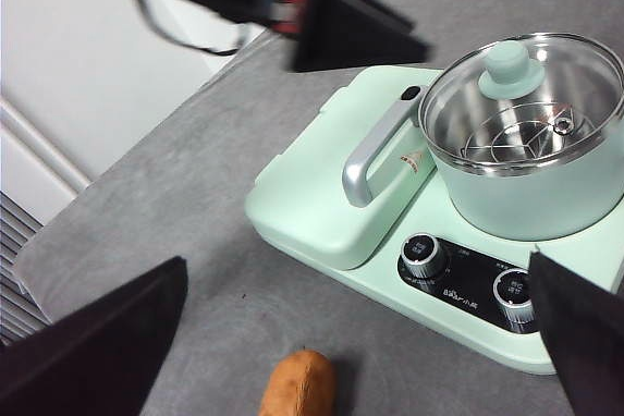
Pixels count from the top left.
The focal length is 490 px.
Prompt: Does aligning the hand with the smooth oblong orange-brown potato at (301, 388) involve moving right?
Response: nope

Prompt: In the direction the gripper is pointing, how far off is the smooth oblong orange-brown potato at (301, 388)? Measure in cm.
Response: 19.0 cm

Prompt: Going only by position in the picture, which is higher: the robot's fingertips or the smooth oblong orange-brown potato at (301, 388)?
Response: the robot's fingertips

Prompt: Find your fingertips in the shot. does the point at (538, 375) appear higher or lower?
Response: lower

